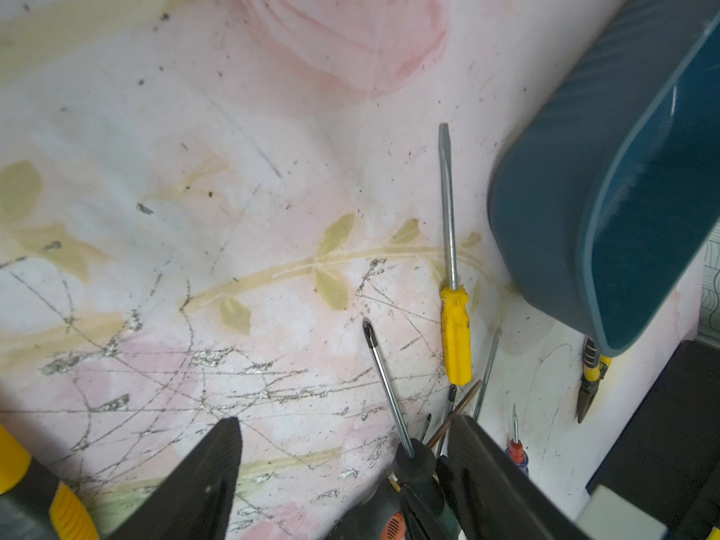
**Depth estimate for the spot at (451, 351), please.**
The depth is 20.9cm.

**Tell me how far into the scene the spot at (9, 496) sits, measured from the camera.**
I'd say 9.6cm.

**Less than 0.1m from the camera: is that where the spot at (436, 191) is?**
no

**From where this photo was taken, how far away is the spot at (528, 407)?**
Depth: 33.7cm.

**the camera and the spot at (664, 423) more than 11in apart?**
yes

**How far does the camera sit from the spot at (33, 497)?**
Looks like 10.1cm.

